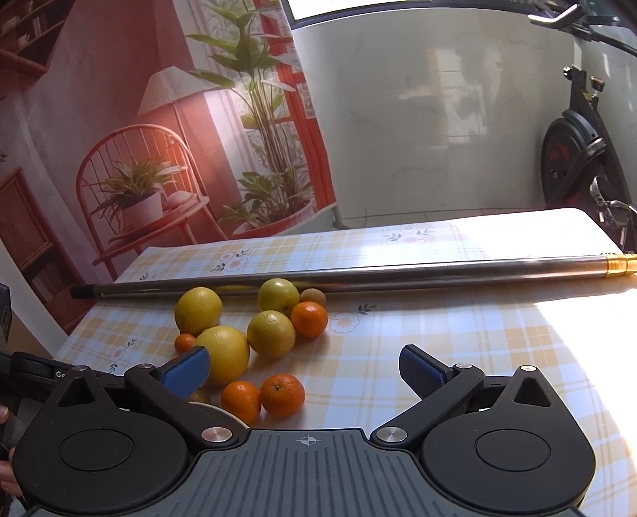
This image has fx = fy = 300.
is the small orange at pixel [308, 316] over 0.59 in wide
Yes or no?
yes
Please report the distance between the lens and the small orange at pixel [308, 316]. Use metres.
It's 0.288 m away.
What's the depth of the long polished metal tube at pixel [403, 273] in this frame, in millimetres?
Depth: 307 mm.
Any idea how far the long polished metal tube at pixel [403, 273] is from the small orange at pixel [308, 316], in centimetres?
That's roughly 11.2 cm.
